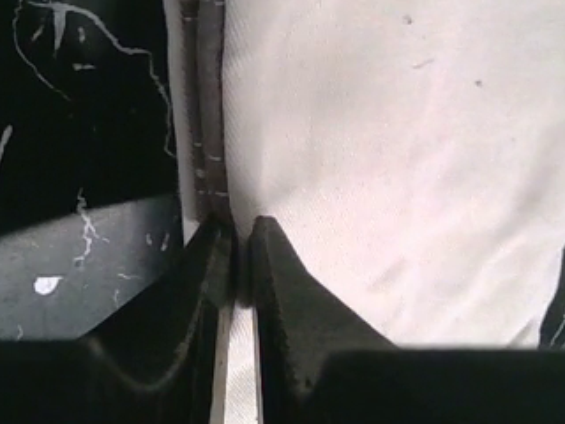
Does the white fabric at (x=470, y=68) lie farther from the camera than the point at (x=244, y=59)?
=> yep
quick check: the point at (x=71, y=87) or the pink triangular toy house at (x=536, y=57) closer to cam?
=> pink triangular toy house not visible
Roughly how far is the point at (x=85, y=248) from the point at (x=27, y=195) in the actual scene?
=> around 2.0 centimeters
Work out how far the point at (x=209, y=212) is from the camera's viewpoint.
=> around 14.6 centimeters
